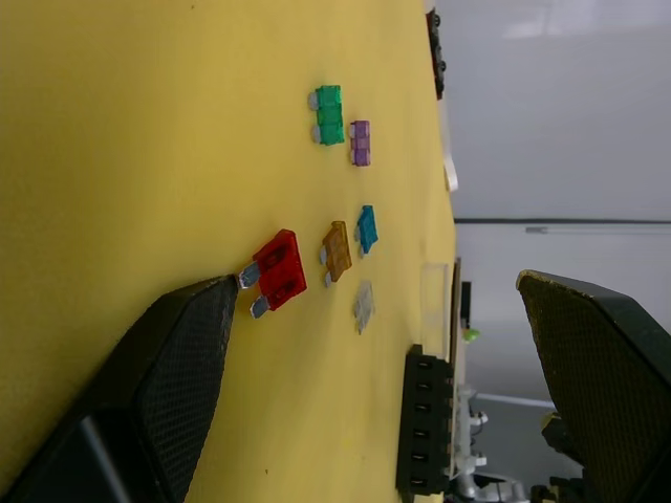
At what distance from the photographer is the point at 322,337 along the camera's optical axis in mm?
149

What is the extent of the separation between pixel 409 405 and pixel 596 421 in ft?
0.76

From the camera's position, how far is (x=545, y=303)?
86 mm

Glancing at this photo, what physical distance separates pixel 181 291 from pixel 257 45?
7.1 cm

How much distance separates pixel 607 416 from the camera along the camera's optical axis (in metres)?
0.07

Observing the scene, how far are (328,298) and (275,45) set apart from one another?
88 millimetres

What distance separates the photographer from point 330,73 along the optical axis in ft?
0.54

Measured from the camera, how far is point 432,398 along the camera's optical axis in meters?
0.29

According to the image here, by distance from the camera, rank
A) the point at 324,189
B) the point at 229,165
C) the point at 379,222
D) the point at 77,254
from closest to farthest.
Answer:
1. the point at 77,254
2. the point at 229,165
3. the point at 324,189
4. the point at 379,222

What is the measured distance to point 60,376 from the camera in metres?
0.06

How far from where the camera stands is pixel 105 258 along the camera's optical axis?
0.07 metres

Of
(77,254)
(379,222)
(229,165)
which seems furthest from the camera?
(379,222)

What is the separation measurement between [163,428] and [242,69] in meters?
0.08

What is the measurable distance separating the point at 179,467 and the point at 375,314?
16.6 centimetres

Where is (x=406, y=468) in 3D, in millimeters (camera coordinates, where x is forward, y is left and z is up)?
(270, -49, -143)

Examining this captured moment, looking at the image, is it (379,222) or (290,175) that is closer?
(290,175)

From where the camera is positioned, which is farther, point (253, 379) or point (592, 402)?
point (253, 379)

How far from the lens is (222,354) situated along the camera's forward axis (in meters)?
0.08

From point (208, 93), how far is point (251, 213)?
30 millimetres

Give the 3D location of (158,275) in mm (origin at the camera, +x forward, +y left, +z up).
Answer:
(77, 32, -4)

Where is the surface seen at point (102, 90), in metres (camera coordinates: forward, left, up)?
(0.067, 0.038, 0.027)

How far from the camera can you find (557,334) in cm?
8.1

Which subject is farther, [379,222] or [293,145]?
[379,222]
